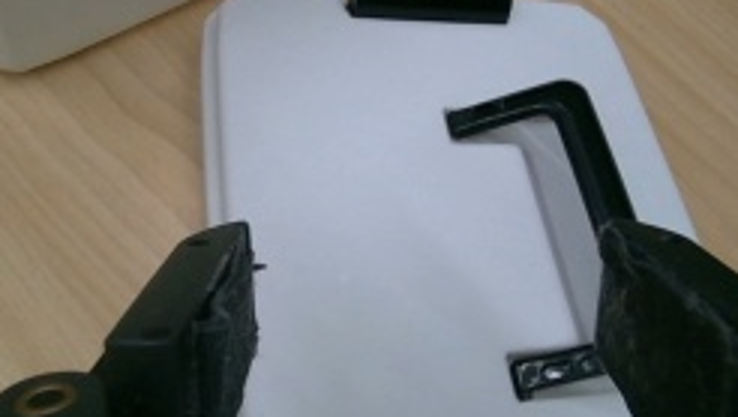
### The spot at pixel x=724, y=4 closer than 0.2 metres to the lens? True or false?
False.

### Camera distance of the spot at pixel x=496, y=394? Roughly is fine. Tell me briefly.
Around 0.20 metres.

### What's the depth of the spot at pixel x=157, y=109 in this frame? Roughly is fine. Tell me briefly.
0.25 metres from the camera.

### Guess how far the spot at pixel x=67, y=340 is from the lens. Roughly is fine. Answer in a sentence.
It's roughly 0.20 metres from the lens.

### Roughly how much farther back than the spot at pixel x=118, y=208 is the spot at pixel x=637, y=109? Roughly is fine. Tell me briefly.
Approximately 0.05 metres.

